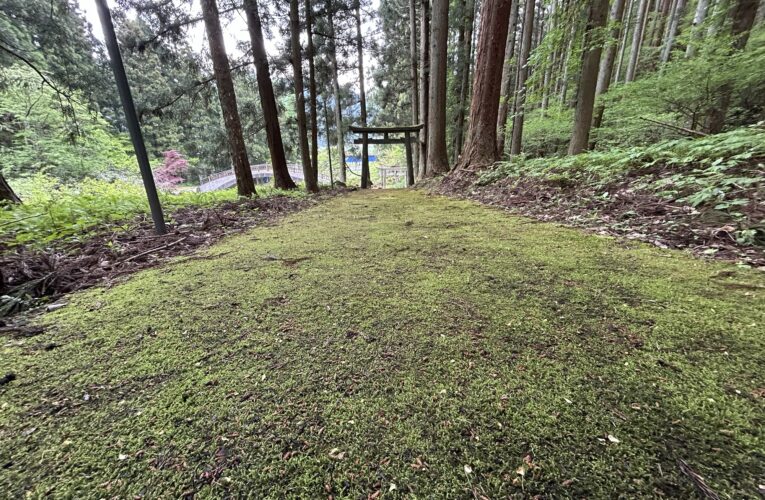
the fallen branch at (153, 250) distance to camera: 425.2 cm
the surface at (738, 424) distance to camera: 267.9 cm
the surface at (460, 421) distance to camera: 274.1 cm
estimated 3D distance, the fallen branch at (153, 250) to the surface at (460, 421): 406.7 cm
